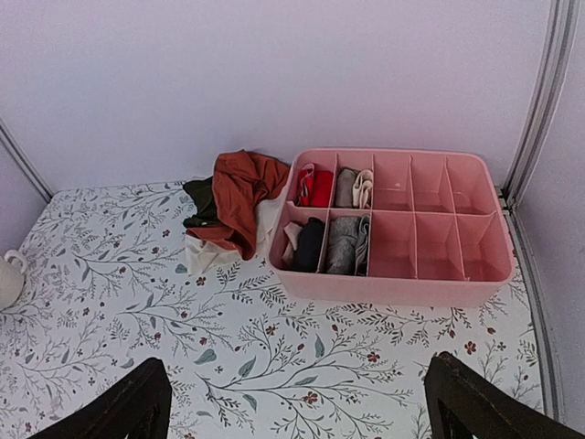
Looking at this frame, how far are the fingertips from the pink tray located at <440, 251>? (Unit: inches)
14.9 in
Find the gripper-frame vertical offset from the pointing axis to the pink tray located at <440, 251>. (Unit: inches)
5.2 in down
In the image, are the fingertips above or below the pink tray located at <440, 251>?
below
